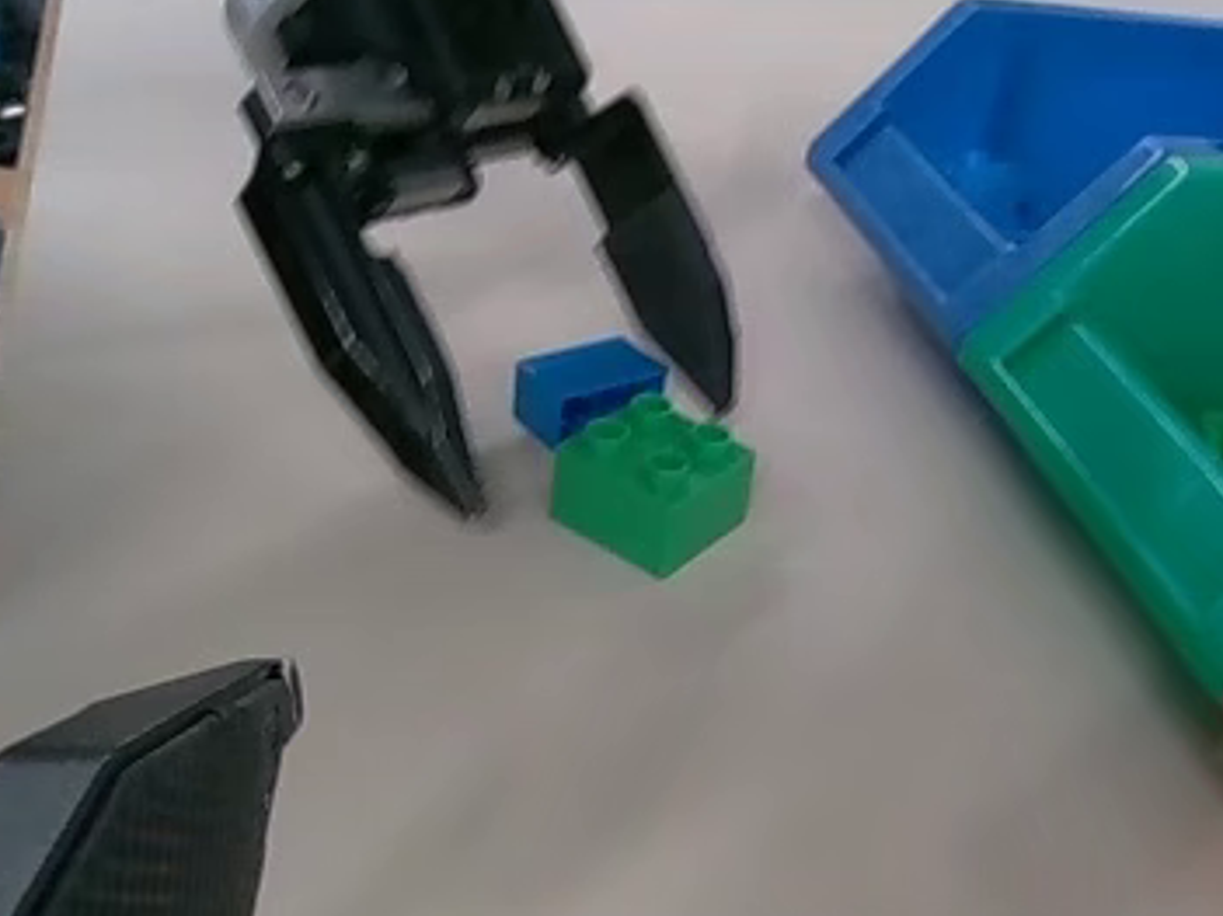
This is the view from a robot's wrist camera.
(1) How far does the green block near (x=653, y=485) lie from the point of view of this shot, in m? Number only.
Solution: 0.280
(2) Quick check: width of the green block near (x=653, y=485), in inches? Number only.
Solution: 1.6
